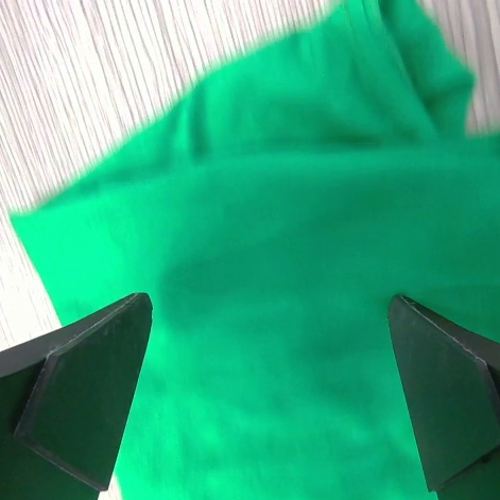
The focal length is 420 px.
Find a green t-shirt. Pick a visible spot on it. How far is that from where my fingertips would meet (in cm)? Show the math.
Where the fingertips would meet: pixel (267, 304), depth ≈ 14.9 cm
Green t-shirt: pixel (314, 185), depth ≈ 14.9 cm
Ahead = object depth − fingertip depth = 14.9 − 14.9 = 0.0 cm
Right of the fingertips ≈ 1.7 cm
Down from the fingertips ≈ -4.3 cm
Distance = √(ahead² + right² + down²) = √(0.0² + 1.7² + (-4.3)²) = 4.6 cm
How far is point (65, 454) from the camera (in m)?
0.091
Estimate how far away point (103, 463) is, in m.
0.110
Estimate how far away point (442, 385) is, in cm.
10.4
